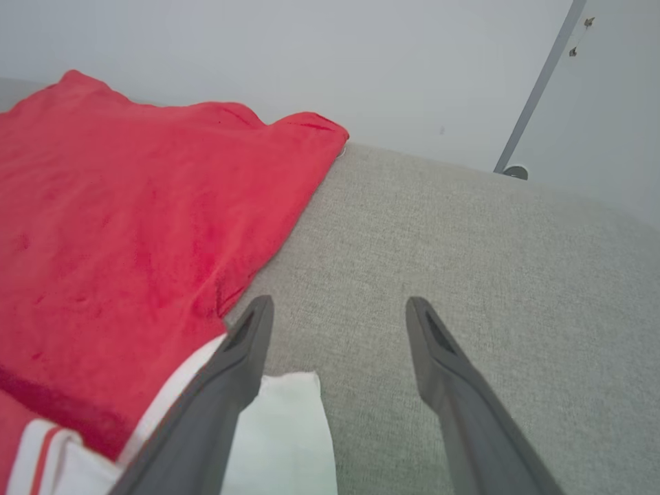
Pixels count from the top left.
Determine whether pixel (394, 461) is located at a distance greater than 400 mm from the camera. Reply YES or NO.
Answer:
NO
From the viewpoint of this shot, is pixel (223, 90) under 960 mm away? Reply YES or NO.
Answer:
YES
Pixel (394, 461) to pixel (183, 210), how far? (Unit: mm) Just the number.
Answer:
213
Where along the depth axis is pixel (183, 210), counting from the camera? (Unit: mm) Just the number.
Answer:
257
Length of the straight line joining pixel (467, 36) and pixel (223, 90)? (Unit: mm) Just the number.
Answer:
377
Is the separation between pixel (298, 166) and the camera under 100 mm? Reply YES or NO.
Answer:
NO
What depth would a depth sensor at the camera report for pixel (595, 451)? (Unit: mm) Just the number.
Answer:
174
